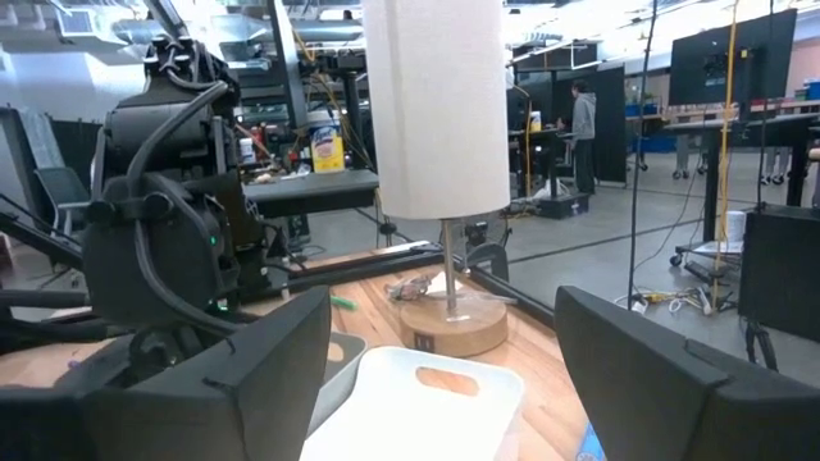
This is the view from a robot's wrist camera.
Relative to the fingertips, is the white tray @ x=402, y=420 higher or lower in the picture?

The white tray @ x=402, y=420 is lower in the picture.

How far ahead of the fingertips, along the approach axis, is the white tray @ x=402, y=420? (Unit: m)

Close to 0.152 m.

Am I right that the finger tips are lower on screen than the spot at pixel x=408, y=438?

No.

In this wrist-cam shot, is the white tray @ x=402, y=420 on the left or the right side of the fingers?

Left, no doubt.

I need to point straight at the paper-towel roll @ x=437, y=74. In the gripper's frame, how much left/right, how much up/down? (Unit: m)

It's 0.019 m right and 0.059 m up.

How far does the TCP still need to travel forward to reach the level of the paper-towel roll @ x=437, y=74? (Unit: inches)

12.9 in.

